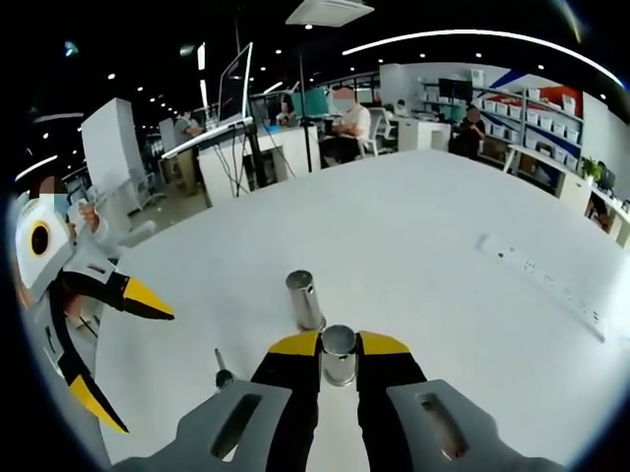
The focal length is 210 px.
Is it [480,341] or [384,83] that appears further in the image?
[384,83]

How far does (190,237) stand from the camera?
0.328 meters

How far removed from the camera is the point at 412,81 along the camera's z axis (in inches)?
147.91

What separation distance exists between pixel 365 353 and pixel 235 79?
28.64 inches

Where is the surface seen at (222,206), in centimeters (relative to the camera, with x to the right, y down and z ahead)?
(-23.8, -7.6, 42.8)

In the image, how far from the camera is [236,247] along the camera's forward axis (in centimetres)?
29.0

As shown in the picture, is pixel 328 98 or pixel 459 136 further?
pixel 459 136

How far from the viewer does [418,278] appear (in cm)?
21.4

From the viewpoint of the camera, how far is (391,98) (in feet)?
13.996

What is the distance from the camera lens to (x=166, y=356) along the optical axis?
14.1 centimetres

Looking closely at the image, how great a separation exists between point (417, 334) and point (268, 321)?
0.140 metres

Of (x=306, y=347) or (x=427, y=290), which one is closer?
(x=306, y=347)

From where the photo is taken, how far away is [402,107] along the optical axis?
3879mm

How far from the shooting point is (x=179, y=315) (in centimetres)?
18.8

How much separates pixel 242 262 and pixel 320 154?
2322 millimetres

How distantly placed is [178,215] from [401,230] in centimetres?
279.3

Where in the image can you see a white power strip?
(540, 274)

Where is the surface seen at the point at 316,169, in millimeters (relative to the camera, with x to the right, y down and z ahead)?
(-117, -735, 2102)
